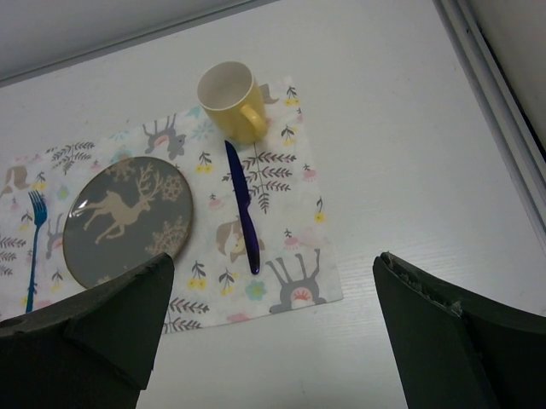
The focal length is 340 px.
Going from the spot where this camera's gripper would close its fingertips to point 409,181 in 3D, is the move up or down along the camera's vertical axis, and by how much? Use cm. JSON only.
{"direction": "up", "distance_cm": 5.6}

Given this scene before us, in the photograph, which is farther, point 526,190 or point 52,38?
point 52,38

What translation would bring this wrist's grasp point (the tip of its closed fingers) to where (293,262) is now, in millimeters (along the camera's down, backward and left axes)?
(47, -279, -22)

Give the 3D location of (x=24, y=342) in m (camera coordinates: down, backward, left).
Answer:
(0.025, -0.061, 0.047)

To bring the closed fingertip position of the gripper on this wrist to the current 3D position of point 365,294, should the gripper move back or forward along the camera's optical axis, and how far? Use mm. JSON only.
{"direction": "forward", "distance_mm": 246}

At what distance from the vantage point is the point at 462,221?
1.307 feet

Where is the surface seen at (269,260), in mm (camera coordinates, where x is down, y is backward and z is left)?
(69, -436, 11)

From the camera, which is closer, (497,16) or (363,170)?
(363,170)

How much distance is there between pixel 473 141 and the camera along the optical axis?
43.0 centimetres

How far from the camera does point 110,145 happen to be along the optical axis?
1.872 ft

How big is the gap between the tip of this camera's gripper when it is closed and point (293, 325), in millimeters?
280

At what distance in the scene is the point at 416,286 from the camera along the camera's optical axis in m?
0.104

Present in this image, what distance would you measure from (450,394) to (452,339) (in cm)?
1.5

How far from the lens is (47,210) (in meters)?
0.548

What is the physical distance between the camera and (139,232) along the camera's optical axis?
489 mm

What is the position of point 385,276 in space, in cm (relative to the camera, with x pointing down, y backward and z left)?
(2.8, -13.4, -4.3)

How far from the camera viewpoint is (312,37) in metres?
0.555

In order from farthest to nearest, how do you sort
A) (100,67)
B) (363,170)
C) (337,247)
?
(100,67), (363,170), (337,247)

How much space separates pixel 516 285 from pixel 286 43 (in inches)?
18.94

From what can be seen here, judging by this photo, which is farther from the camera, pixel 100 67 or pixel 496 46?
pixel 100 67

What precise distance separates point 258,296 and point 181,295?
0.108 m

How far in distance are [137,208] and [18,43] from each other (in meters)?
0.523

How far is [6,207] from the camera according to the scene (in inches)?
22.59

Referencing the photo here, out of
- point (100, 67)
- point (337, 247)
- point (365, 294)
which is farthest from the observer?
point (100, 67)

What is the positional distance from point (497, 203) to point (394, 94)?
20.2cm

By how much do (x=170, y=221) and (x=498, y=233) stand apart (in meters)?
0.421

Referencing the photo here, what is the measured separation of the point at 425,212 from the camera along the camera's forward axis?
412 mm
